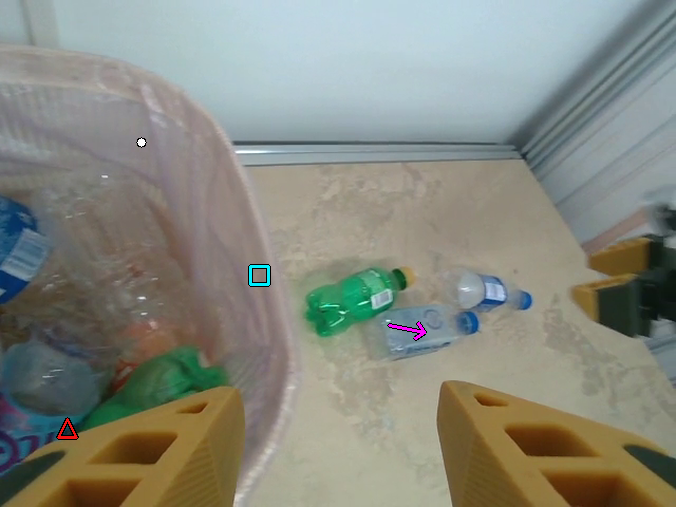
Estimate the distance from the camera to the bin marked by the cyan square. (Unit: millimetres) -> 204
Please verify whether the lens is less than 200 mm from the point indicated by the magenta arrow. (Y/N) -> N
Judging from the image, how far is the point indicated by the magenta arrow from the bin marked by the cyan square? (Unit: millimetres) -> 358
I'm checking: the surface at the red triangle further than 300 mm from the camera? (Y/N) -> N
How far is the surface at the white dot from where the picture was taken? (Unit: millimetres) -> 259
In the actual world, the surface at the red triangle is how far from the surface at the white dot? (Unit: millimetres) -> 173
